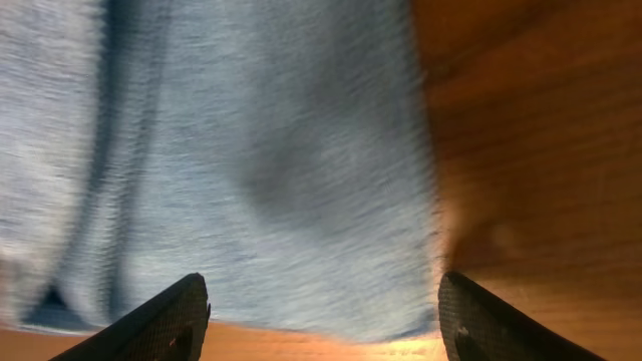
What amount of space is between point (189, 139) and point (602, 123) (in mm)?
119

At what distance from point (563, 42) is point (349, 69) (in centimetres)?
5.0

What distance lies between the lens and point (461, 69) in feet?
0.269

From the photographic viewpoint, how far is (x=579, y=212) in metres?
0.083

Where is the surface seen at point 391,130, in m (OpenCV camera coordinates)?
(0.021, -0.013, 0.091)

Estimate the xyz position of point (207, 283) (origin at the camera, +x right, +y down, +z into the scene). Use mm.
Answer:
(-46, 43, 135)

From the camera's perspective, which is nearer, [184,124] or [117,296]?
[184,124]

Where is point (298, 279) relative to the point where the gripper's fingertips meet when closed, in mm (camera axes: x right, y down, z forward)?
(-7, 2, 24)

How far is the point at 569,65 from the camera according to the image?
7.4 cm

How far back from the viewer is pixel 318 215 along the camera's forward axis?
10.7 cm

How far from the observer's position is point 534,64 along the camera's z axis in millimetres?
76

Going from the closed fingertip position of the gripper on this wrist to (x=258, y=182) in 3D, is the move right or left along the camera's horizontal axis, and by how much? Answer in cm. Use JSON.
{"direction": "left", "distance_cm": 2.0}

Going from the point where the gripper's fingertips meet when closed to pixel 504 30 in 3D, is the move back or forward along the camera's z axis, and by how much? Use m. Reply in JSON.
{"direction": "back", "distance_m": 0.018}

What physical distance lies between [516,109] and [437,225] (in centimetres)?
3.7

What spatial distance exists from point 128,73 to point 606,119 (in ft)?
0.460

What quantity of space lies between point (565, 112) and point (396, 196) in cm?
4.6

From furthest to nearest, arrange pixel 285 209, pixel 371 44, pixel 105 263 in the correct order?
pixel 105 263 → pixel 285 209 → pixel 371 44

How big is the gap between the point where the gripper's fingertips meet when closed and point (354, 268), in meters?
0.020

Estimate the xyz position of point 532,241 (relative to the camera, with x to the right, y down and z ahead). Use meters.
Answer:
(0.059, 0.017, 0.089)

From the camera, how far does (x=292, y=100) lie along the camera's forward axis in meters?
0.098

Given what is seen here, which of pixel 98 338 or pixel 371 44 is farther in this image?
pixel 371 44

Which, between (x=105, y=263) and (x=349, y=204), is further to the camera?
(x=105, y=263)

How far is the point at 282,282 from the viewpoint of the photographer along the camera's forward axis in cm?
12.2

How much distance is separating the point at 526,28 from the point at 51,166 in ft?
0.578

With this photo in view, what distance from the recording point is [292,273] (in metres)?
0.119

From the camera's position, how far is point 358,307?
4.50 inches

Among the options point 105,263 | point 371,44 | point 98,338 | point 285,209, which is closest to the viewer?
point 98,338
